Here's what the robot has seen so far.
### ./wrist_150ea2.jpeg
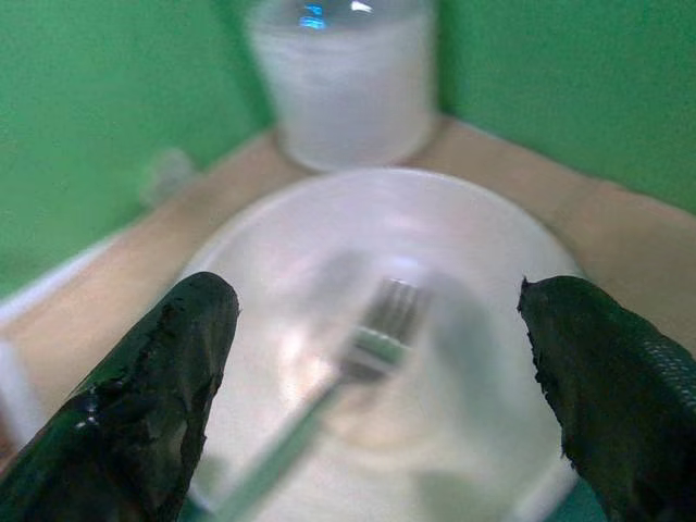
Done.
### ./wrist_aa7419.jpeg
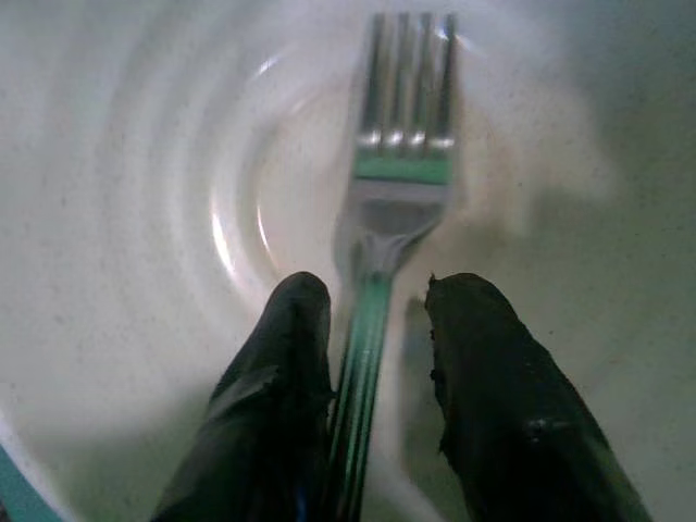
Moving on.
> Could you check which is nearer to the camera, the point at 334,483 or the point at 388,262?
the point at 334,483
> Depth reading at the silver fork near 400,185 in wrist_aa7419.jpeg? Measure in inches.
~4.6 in
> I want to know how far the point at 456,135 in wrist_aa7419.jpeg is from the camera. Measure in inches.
~4.6 in
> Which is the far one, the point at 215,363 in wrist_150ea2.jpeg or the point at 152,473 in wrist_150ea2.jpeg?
the point at 215,363 in wrist_150ea2.jpeg
